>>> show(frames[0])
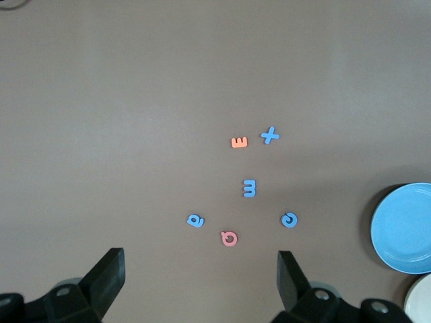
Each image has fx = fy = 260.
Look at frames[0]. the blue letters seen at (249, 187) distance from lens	57 cm
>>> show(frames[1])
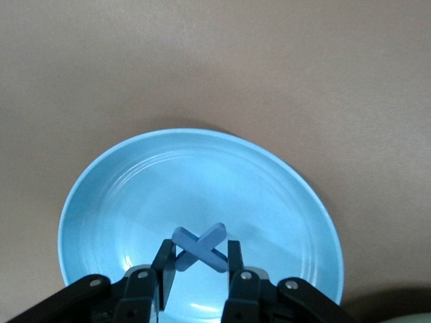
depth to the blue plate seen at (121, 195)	19 cm
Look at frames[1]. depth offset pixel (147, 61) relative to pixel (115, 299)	7 cm
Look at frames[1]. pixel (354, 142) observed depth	17 cm
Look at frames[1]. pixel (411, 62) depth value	16 cm
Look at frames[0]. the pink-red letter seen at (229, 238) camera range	58 cm
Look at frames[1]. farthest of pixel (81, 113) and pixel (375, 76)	Pixel (81, 113)
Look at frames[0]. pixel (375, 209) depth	57 cm
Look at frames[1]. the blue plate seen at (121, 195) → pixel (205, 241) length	8 cm
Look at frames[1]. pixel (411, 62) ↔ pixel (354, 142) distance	6 cm
